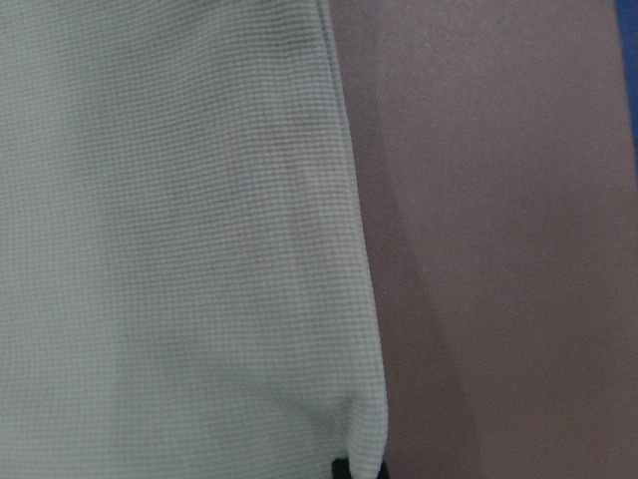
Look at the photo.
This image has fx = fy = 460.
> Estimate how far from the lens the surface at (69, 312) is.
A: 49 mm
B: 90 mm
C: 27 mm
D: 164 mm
D
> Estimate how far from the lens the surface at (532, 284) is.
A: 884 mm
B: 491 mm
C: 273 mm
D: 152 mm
D
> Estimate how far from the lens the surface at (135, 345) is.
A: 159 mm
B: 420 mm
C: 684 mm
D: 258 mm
A
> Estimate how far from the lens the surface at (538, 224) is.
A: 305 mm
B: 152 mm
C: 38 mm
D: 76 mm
B
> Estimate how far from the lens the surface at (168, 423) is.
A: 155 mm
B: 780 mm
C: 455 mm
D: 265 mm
A
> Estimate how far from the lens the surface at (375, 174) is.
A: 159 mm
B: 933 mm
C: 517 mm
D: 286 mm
A
